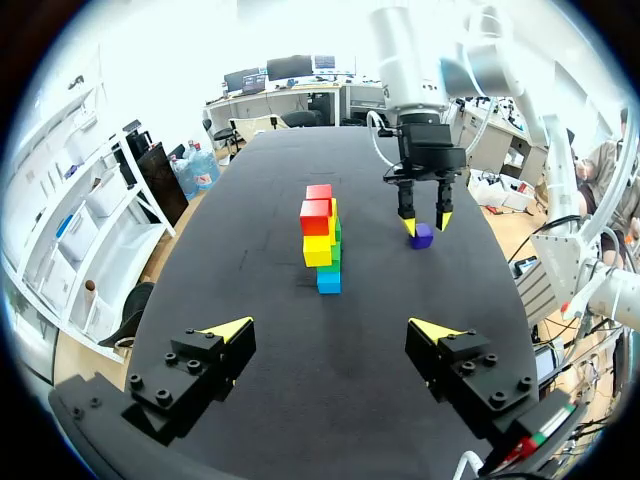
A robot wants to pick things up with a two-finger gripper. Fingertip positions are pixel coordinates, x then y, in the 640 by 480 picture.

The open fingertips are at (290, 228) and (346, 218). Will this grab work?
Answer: Yes

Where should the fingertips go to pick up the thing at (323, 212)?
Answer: [[295, 228], [342, 224]]

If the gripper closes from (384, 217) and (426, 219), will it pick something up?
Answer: No

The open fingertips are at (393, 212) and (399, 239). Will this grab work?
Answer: Yes

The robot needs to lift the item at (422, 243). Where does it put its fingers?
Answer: [[394, 237], [434, 238]]

